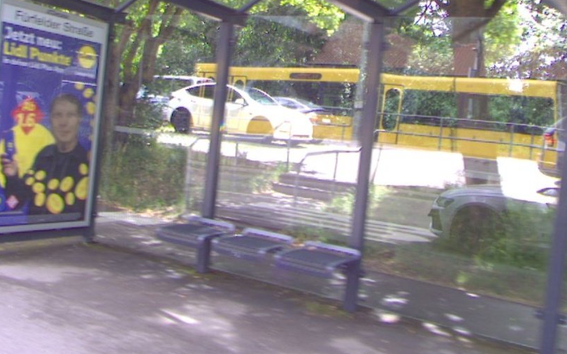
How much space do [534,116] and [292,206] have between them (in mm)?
20257

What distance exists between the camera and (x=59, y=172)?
6.58 metres

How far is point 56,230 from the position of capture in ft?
21.6

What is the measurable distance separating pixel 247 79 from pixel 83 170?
31327 millimetres

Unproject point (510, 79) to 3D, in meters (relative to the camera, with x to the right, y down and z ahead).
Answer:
(9.35, -3.89, 28.20)

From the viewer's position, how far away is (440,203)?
932 cm

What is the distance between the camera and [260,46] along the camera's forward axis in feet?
123

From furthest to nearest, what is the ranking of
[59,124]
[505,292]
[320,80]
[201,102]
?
[320,80], [201,102], [505,292], [59,124]

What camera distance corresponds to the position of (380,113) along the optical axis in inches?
209

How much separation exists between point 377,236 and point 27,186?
14.5ft

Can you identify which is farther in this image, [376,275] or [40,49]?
[376,275]

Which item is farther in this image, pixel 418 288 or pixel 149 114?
pixel 149 114

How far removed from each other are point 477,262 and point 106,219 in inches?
180

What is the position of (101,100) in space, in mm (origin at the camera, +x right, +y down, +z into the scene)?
(-1831, -740, 6925)

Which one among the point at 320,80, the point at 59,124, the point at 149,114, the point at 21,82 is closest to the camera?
the point at 21,82

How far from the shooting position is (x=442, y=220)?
341 inches

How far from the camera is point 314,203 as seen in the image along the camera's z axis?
11058mm

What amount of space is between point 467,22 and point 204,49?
31366mm

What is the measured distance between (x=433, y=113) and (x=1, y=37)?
2345 cm

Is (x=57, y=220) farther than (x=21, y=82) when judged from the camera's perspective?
Yes

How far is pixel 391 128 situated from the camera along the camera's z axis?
93.3 ft

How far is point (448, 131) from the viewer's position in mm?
29498

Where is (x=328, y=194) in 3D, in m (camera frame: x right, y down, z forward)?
(0.73, 0.26, 11.12)
